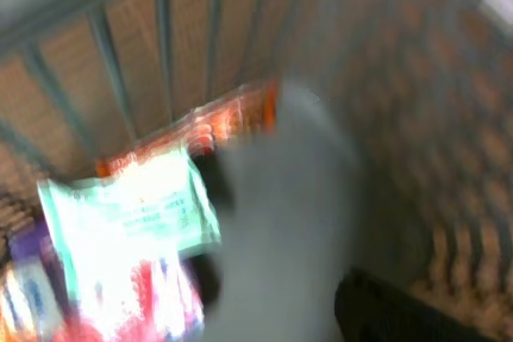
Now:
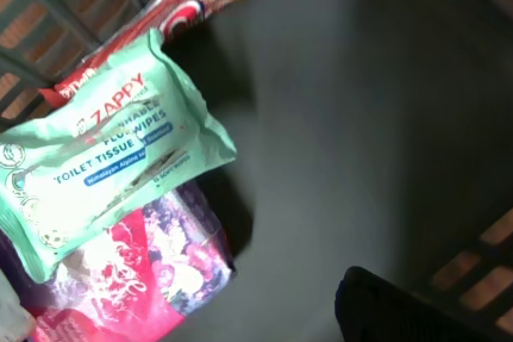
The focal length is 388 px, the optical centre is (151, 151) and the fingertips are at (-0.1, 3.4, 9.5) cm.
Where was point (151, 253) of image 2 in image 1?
[153, 294]
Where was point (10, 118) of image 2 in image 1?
[68, 174]
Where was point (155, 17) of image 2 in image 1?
[180, 135]
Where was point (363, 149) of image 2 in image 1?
[304, 253]
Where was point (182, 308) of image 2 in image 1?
[167, 338]
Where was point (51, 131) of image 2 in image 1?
[106, 197]
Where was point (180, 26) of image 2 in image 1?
[198, 148]
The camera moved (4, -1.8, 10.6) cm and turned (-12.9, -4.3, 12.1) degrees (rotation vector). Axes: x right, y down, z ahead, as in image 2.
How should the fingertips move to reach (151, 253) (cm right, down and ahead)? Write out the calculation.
Same point in image 1: (153, 294)
Lens distortion: small
Corrected for the turn = (153, 294) rotated by (12.9, 4.3, -12.1) degrees = (201, 196)
Parallax in y = 196 - 253 = -57 px
Pixels from centre = 196 - 151 = 45 px
Depth = (focal length × move down - pixels from centre × move ahead) / parallax = (388 × (-1.8) - 45 × 10.6) / (-57) = (-698.4 - 477) / (-57) = -1175.4 / (-57) = 20.6 cm
Right of the camera = (x - centre x) × depth / focal length = (151 - 151) × 20.6 / 388 = 0.0 cm
Down from the camera = (y - centre y) × depth / focal length = (253 - 151) × 20.6 / 388 = 5.4 cm
From the fingertips = (right, down, depth) - fingertips = (0.0, 5.4, 20.6) - (-0.1, 3.4, 9.5) = (0.1, 2.0, 11.1) cm
Between the fingers? no
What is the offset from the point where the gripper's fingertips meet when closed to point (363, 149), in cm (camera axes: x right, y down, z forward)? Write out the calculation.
Same point in image 1: (304, 253)
Lens distortion: small
Corrected for the turn = (304, 253) rotated by (12.9, 4.3, -12.1) degrees = (344, 129)
Parallax in y = 129 - 149 = -20 px
Pixels from centre = 129 - 151 = -22 px
Depth = (focal length × move down - pixels from centre × move ahead) / parallax = (388 × (-1.8) - (-22) × 10.6) / (-20) = (-698.4 - (-233.2)) / (-20) = -465.2 / (-20) = 23.3 cm
Right of the camera = (x - centre x) × depth / focal length = (363 - 151) × 23.3 / 388 = 12.7 cm
Down from the camera = (y - centre y) × depth / focal length = (149 - 151) × 23.3 / 388 = -0.1 cm
From the fingertips = (right, down, depth) - fingertips = (12.7, -0.1, 23.3) - (-0.1, 3.4, 9.5) = (12.8, -3.5, 13.8) cm
Between the fingers? no
